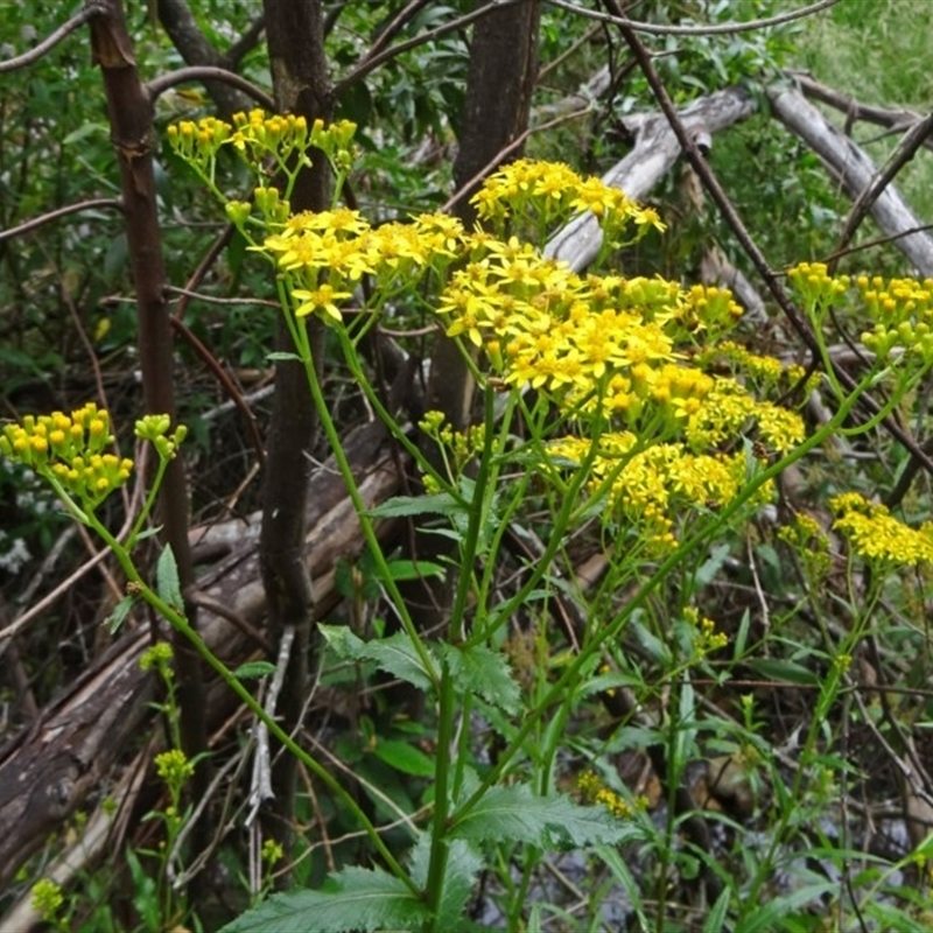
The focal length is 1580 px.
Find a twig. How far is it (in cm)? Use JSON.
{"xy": [264, 735], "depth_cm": 181.4}
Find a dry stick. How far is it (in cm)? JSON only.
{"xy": [224, 383], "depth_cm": 177.4}
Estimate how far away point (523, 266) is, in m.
1.406
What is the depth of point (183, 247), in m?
2.407
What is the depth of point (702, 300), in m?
1.548
